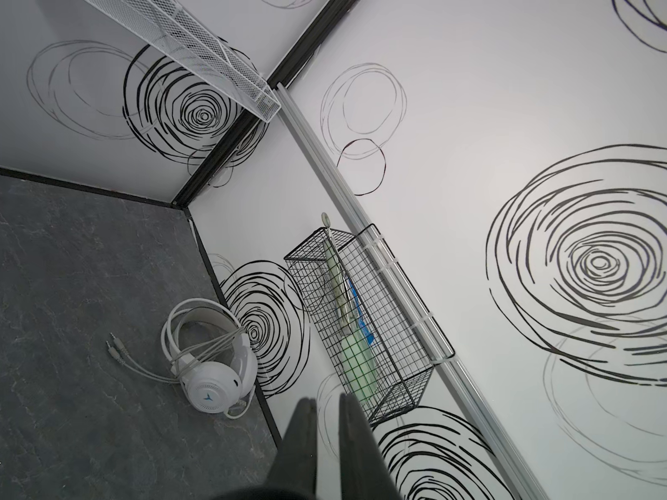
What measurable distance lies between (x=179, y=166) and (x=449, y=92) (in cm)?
67.5

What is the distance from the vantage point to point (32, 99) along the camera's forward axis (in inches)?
18.76

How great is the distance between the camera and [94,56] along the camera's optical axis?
479 millimetres

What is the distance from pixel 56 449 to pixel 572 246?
772mm

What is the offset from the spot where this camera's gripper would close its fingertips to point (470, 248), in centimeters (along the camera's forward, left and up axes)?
(40.7, -24.6, 5.2)

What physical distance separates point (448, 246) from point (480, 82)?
28.1cm

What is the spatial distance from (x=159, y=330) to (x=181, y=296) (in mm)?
97

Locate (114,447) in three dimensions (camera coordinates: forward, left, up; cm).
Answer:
(40.0, 32.1, -27.0)

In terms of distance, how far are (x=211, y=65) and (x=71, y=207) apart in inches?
15.07

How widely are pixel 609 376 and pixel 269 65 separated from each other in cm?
83.8

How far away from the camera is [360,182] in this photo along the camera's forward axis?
61.1 cm

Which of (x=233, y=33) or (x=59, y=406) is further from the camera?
(x=233, y=33)

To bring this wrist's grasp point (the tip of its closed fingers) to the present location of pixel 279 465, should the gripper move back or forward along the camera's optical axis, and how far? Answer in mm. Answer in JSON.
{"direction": "back", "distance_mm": 30}

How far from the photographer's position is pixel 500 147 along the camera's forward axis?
48.7 centimetres

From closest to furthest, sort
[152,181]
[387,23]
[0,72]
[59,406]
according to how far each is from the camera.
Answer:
[59,406] → [0,72] → [387,23] → [152,181]

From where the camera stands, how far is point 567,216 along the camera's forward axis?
17.38 inches

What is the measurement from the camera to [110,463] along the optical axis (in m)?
0.387

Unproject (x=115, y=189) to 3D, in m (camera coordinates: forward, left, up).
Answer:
(0.697, 0.556, 0.144)

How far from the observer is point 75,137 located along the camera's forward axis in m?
0.558

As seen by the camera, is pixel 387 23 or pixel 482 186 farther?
pixel 387 23

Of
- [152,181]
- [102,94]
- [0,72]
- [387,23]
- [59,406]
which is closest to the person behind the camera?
[59,406]

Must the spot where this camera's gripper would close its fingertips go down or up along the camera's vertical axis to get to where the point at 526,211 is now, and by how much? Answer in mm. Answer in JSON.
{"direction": "up", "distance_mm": 109}

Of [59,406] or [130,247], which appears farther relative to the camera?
[130,247]

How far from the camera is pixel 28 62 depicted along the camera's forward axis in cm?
43.9

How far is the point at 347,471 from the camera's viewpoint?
6.5 cm

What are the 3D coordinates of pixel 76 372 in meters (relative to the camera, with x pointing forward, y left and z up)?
(0.412, 0.389, -0.173)

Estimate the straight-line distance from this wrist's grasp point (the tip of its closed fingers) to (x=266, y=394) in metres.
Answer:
0.675
